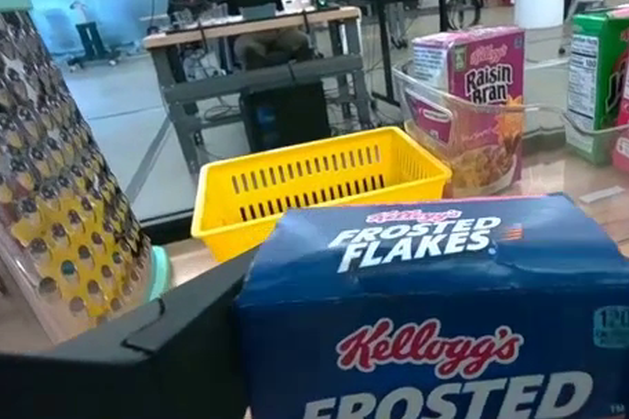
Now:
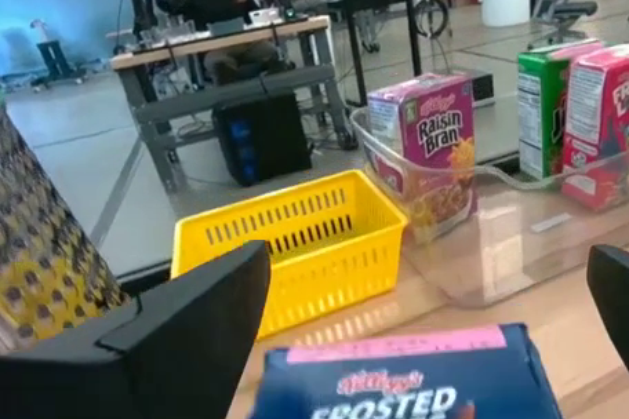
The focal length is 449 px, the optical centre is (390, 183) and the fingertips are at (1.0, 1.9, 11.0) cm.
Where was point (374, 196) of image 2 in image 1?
[413, 151]
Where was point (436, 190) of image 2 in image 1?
[480, 150]
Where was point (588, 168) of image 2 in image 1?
out of view
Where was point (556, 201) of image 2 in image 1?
[607, 175]
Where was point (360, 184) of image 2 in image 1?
[397, 140]
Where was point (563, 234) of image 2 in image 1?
[615, 206]
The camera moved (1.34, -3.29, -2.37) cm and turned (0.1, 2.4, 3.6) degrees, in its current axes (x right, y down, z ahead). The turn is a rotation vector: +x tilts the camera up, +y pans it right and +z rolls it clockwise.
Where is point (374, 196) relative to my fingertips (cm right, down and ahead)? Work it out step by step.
Match in image 1: (413, 151)
Lens distortion: small
Corrected for the turn = (413, 151) rotated by (-0.1, -2.4, -3.6) degrees = (392, 151)
Parallax in y = 151 - 196 = -45 px
Pixels from centre = 151 - 183 = -32 px
Depth = (focal length · move down - pixels from centre · move ahead) / parallax = (449 · (-3.29) - (-32) · (-2.37)) / (-45) = (-1477.21 - 75.84) / (-45) = -1553.05 / (-45) = 34.5 cm
Right of the camera = (x - centre x) · depth / focal length = (374 - 390) · 34.5 / 449 = -1.2 cm
Down from the camera = (y - centre y) · depth / focal length = (196 - 183) · 34.5 / 449 = 1.0 cm
Offset = (right, down, depth) - fingertips = (-1.2, 1.0, 34.5) - (1.0, 1.9, 11.0) = (-2.2, -0.9, 23.5) cm
Between the fingers? no
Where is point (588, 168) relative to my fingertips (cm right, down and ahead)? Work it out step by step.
Match in image 1: out of view, so can't triangulate
Estimated depth ≈ 28.4 cm
Right of the camera = (x - centre x) · depth / focal length = (588 - 390) · 28.4 / 449 = 12.5 cm
Down from the camera = (y - centre y) · depth / focal length = (168 - 183) · 28.4 / 449 = -0.9 cm
Offset = (right, down, depth) - fingertips = (12.5, -0.9, 28.4) - (1.0, 1.9, 11.0) = (11.5, -2.8, 17.4) cm
Between the fingers? no
